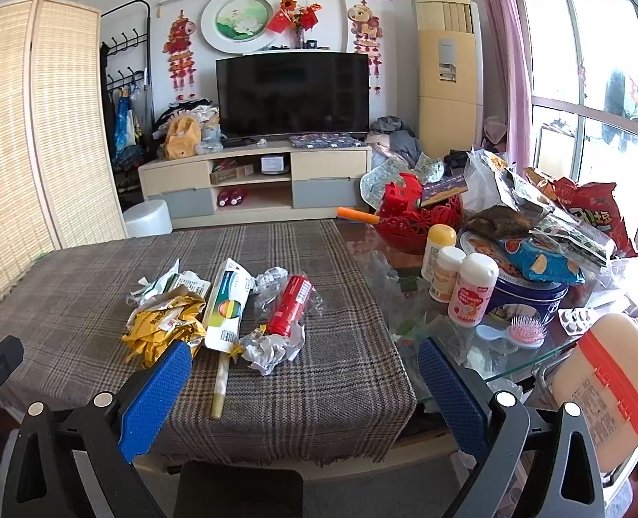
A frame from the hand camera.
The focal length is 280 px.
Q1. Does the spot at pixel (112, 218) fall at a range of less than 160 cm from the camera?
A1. Yes

